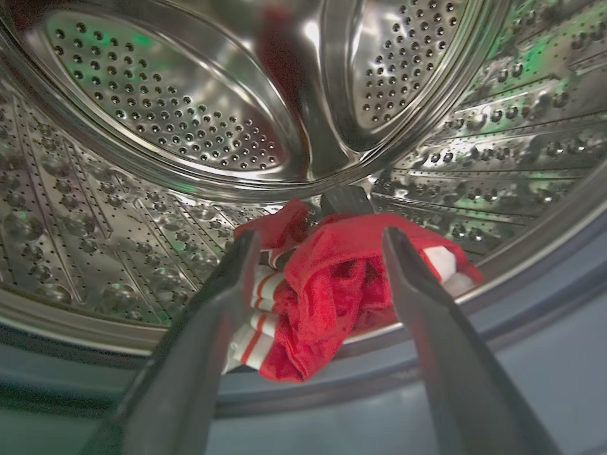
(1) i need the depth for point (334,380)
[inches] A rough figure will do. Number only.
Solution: 7
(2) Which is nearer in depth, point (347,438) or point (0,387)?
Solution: point (0,387)
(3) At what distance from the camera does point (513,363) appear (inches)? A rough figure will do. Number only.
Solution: 6
